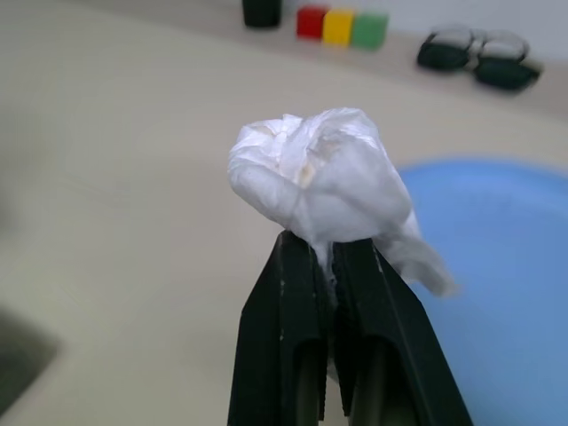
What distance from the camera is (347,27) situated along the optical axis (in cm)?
49.3

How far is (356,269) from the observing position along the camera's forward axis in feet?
0.216

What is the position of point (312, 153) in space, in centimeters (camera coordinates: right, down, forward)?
(0.8, -1.4, 8.4)

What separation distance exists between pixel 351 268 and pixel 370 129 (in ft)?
0.124

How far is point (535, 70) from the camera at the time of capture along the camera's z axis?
1.349ft

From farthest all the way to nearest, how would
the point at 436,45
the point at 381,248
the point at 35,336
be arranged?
the point at 436,45, the point at 35,336, the point at 381,248

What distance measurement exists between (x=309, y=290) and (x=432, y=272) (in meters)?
0.041

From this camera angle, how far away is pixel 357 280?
0.209 ft

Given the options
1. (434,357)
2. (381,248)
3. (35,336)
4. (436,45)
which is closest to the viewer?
(434,357)

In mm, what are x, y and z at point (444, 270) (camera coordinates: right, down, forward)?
(41, 14, 87)

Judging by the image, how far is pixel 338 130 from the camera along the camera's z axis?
86 millimetres

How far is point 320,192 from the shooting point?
7.2cm

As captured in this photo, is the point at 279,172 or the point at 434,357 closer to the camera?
the point at 434,357

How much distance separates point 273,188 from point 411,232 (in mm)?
34

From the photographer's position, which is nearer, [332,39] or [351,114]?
[351,114]

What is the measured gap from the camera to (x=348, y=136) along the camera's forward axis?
81 millimetres

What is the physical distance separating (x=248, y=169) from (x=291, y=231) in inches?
0.74

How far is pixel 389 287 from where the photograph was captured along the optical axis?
0.211 feet

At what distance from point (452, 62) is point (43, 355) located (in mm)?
492

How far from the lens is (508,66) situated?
1.310 ft

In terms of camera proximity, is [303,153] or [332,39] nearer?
[303,153]

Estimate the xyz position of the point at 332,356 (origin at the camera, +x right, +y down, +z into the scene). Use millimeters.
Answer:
(10, 28, 68)
